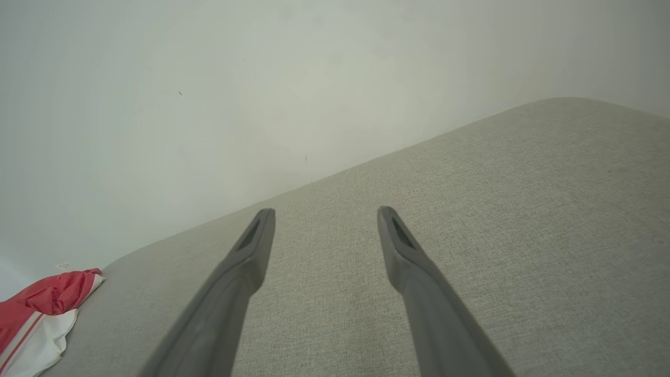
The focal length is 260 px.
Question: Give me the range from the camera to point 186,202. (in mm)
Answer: ~685 millimeters

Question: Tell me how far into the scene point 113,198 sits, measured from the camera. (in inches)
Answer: ~26.8 inches

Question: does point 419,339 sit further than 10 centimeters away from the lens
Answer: No

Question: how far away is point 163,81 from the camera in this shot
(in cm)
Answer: ~53.8 centimeters

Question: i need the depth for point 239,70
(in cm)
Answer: ~52.6 centimeters

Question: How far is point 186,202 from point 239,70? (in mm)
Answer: ~373 millimeters

